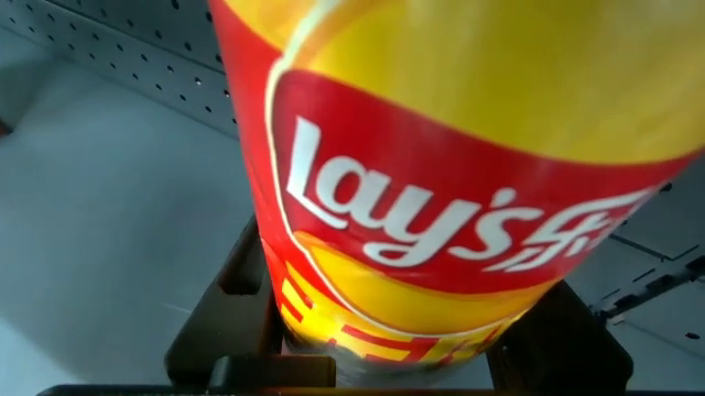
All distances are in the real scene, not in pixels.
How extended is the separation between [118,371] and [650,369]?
27.5 cm

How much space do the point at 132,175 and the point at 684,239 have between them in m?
0.30

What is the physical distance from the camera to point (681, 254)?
16.0 cm

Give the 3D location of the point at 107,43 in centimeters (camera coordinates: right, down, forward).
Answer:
(-18.0, -11.7, 26.5)

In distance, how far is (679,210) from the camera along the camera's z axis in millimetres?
146

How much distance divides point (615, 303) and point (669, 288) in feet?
0.11

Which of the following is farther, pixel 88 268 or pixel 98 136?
pixel 98 136

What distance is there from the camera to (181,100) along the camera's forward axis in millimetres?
269

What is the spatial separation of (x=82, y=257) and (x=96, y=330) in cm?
4.8

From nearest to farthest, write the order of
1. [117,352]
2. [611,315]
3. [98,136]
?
[117,352]
[611,315]
[98,136]

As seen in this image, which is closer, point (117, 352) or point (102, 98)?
point (117, 352)

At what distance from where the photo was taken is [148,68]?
0.861 ft

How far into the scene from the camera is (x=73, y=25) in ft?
0.88

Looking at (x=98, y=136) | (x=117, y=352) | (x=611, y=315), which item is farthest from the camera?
(x=98, y=136)

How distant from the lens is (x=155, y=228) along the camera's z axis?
0.707 feet

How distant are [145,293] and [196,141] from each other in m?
0.12

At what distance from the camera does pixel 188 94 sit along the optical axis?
0.845 feet

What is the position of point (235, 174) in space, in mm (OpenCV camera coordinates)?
(-77, -18, 243)

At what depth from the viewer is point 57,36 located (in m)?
0.29

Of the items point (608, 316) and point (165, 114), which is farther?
point (165, 114)

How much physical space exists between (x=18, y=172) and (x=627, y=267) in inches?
14.61

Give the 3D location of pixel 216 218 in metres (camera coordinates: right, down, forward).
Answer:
(-0.081, 0.011, 0.221)

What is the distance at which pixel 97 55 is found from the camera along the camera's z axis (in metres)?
0.28
